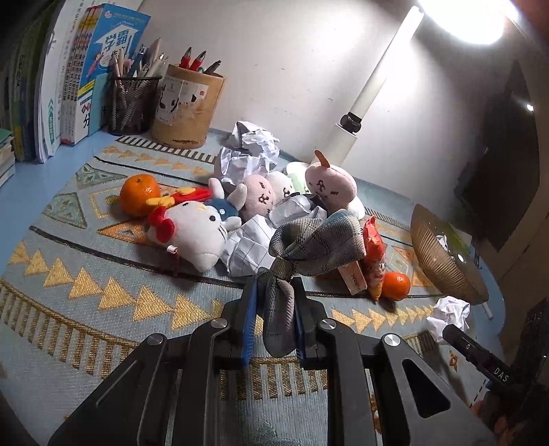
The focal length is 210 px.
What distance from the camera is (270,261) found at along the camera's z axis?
0.159m

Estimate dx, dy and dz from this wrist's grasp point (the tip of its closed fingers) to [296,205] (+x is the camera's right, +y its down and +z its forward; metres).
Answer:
(0.022, -0.055, 0.049)

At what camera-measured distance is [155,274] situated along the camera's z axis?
0.135 metres

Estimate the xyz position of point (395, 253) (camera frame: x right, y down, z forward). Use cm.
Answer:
(21.3, 4.2, 31.9)

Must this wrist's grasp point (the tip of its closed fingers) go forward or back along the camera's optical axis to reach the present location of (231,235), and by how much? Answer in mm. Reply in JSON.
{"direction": "forward", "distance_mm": 36}

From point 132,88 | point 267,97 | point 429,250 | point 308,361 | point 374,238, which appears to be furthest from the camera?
point 267,97

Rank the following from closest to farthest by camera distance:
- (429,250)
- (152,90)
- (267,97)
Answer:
1. (152,90)
2. (429,250)
3. (267,97)

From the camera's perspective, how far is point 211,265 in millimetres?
136

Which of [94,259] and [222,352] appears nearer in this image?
[222,352]

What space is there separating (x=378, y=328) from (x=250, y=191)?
19.3 centimetres

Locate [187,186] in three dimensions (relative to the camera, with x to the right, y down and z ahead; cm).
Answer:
(-9.6, -4.8, 22.3)

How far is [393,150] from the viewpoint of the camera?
40.6 centimetres

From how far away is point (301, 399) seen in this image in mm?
107

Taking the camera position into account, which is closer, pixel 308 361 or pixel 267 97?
pixel 308 361

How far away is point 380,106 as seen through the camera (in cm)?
33.7

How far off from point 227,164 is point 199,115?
0.110 meters

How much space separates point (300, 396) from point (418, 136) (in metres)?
0.546

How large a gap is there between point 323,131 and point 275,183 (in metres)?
0.223

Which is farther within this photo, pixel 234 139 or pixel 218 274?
pixel 234 139

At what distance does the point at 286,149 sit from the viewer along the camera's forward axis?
0.392 m

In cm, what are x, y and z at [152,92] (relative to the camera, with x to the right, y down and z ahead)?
(-18.9, -21.6, 24.1)

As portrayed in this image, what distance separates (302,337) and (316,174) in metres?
0.149

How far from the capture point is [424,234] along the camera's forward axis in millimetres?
288

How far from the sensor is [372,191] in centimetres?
46.5

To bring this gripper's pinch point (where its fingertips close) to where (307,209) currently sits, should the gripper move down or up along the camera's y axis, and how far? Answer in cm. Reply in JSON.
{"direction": "up", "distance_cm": 5.2}

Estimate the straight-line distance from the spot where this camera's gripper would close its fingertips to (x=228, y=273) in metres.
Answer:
0.046

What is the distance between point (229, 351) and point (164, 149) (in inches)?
11.31
